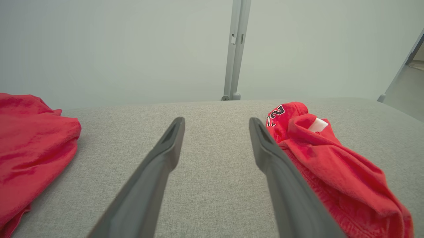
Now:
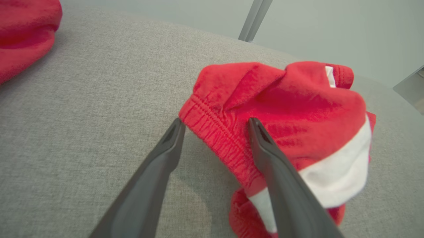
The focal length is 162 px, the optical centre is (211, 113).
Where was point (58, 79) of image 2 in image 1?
[81, 175]
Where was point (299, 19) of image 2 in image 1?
[268, 66]
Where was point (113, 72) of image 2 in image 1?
[119, 160]
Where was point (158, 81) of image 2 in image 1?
hidden
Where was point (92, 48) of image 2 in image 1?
[103, 145]
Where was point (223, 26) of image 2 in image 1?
[208, 88]
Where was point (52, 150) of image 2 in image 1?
[81, 230]
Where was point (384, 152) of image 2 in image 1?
hidden
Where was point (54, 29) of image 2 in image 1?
[76, 138]
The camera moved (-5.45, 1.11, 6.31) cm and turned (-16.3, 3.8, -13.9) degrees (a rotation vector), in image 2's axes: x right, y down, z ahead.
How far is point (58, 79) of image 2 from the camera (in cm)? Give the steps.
Match in image 1: (81, 175)
Lens distortion: too large to triangulate
Depth ≈ 15.1 cm
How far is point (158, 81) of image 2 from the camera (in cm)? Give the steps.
Match in image 1: hidden, so can't triangulate
Depth ≈ 18.5 cm
